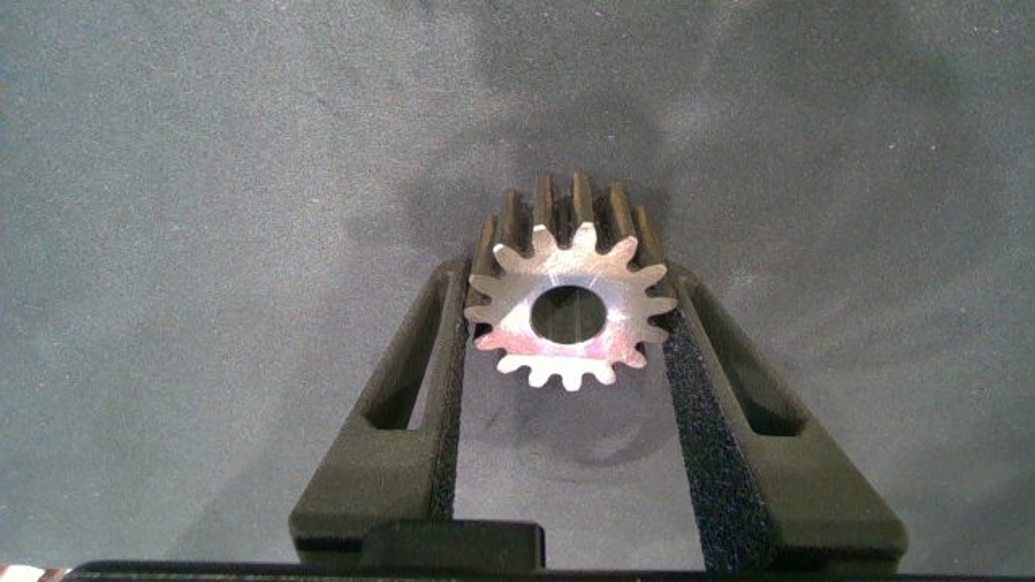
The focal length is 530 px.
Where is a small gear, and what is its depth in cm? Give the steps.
Pixel: (566, 304)
Edges: (468, 318), (659, 251)
Apparent size = sqrt((659 - 468)^2 + (318 - 251)^2) = 202 px
Physical size: about 4.0 cm
Depth = focal length * physical size / apparent size = 530 * 4.0 / 202 = 10.5 cm
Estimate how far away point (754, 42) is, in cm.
9.8
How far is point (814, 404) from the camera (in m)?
0.152
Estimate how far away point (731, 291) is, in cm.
13.0
